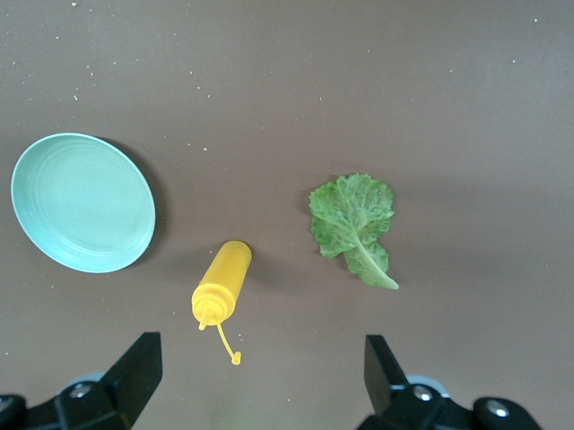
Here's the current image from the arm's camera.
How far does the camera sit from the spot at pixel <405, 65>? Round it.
42 cm
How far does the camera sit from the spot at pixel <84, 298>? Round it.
55 cm
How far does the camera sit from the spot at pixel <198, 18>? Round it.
41 cm
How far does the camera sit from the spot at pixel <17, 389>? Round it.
61 cm
